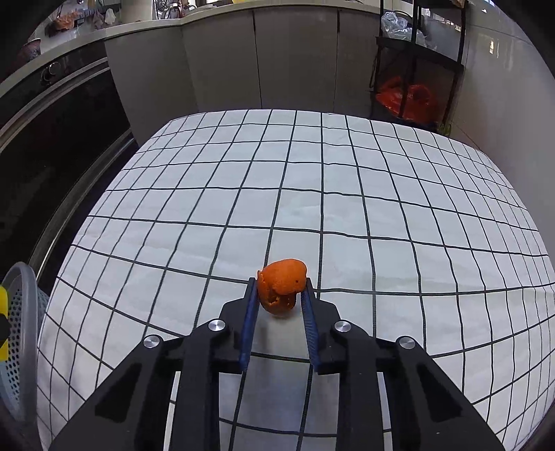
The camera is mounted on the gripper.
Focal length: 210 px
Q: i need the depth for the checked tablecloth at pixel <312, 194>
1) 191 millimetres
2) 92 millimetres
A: 1)
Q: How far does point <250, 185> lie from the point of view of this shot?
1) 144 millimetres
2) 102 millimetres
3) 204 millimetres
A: 3)
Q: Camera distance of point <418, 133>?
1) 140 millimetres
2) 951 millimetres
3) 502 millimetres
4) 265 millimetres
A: 4)
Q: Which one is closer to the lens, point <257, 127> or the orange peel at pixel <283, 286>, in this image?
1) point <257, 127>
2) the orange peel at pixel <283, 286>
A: 2)
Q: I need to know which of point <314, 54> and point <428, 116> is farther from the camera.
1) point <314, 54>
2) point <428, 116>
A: 1)
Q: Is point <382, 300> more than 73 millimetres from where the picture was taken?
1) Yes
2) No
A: 1)
